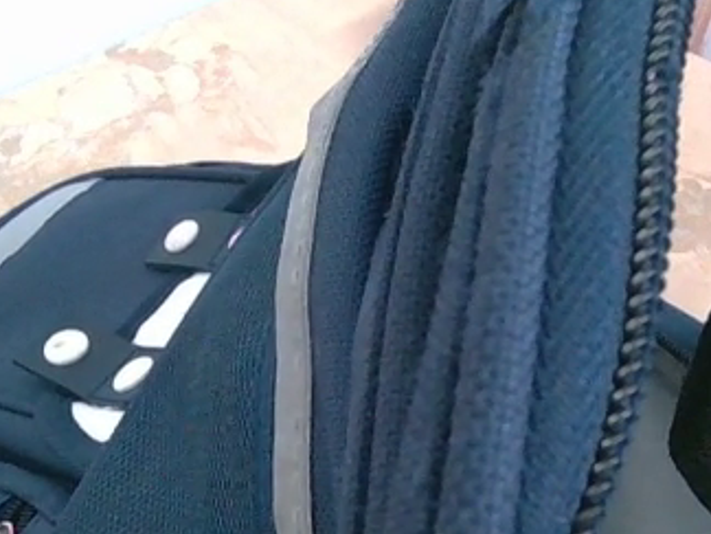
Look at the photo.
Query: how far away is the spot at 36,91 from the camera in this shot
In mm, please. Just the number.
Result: 552
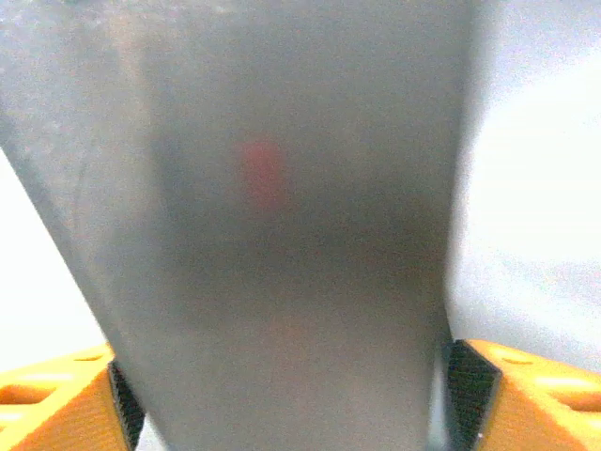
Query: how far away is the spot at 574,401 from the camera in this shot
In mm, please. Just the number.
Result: 71
